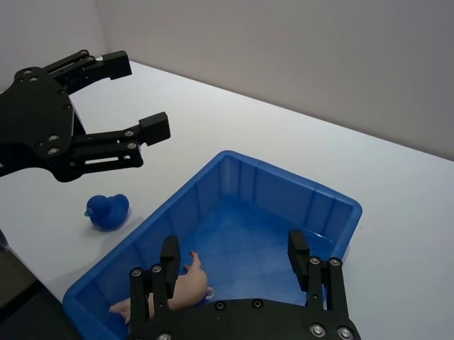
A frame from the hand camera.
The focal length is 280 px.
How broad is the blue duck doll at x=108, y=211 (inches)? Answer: 2.0 inches
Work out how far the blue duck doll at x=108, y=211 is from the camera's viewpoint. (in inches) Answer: 13.6 inches
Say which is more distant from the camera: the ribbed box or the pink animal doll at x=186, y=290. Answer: The ribbed box
